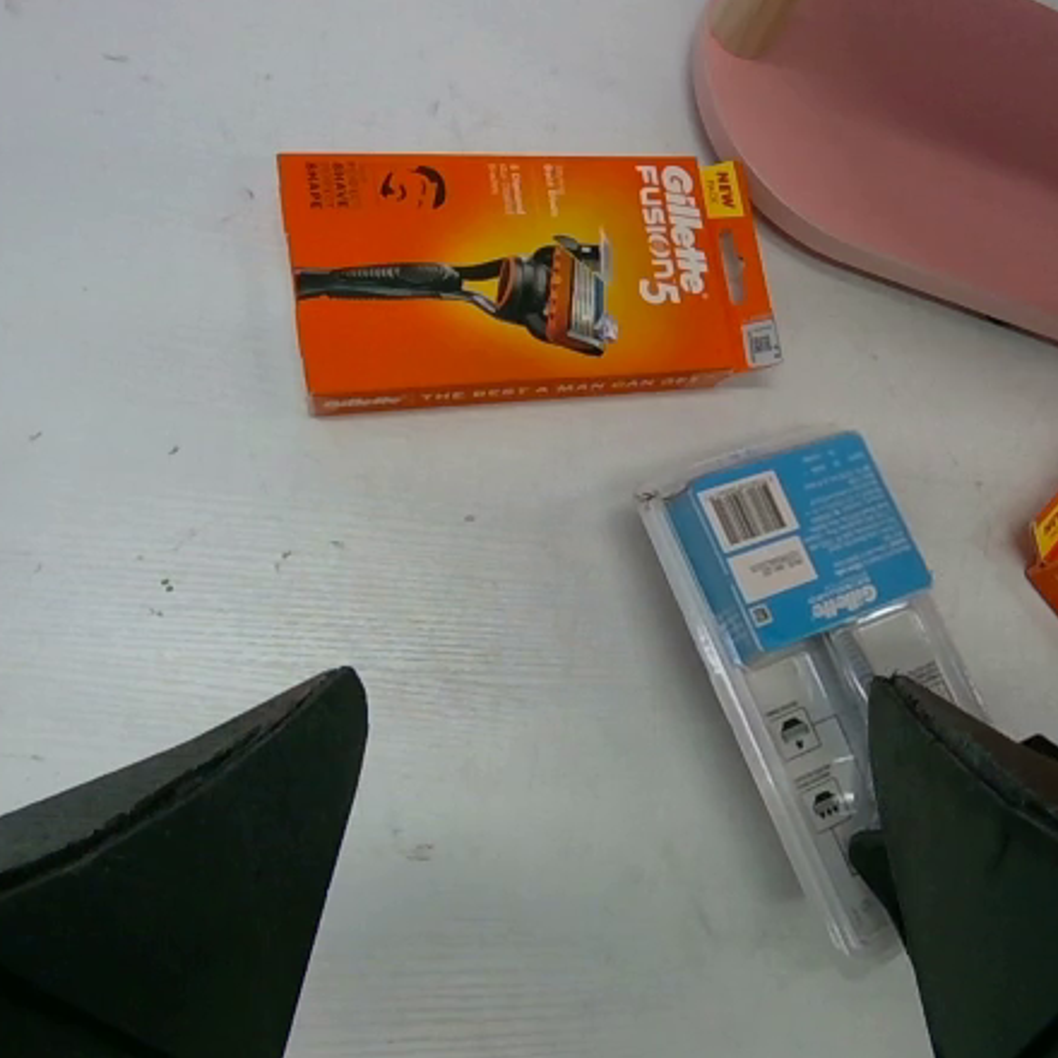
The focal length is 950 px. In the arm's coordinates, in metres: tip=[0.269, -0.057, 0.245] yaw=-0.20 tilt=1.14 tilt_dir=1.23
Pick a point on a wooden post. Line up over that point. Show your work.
Wooden post: at (756, 34)
Going straight down, the gripper lands at: (464, 751)
Gap right in the picture ≈ 0.102 m
Gap up in the picture ≈ 0.311 m
Picture right, in the arm's axes = (cos(yaw), sin(yaw)) = (cos(-0.20), sin(-0.20)) = (0.980, -0.199)
Picture up, in the arm's axes = (-sin(yaw), cos(yaw)) = (0.199, 0.980)
Move = gap right · picture right + gap up · picture up = 0.102 · (0.980, -0.199) + 0.311 · (0.199, 0.980) = (0.162, 0.284) m
Target = tip + move = (0.269, -0.057) + (0.162, 0.284) = (0.431, 0.227) m
Distance to move = √(0.162² + 0.284²) = 0.327 m
Already lined up (within 0.02 m)? 0.327 ≥ 0.02, so no
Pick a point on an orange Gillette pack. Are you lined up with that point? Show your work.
Orange Gillette pack: at (460, 280)
Going straight down, the gripper lands at: (464, 751)
Gap right in the picture ≈ -0.016 m
Gap up in the picture ≈ 0.179 m
Picture right, in the arm's axes = (cos(yaw), sin(yaw)) = (cos(-0.20), sin(-0.20)) = (0.980, -0.199)
Picture up, in the arm's axes = (-sin(yaw), cos(yaw)) = (0.199, 0.980)
Move = gap right · picture right + gap up · picture up = -0.016 · (0.980, -0.199) + 0.179 · (0.199, 0.980) = (0.020, 0.179) m
Target = tip + move = (0.269, -0.057) + (0.020, 0.179) = (0.289, 0.122) m
Distance to move = √(0.020² + 0.179²) = 0.180 m
Lined up (within 0.02 m)? 0.180 ≥ 0.02, so no
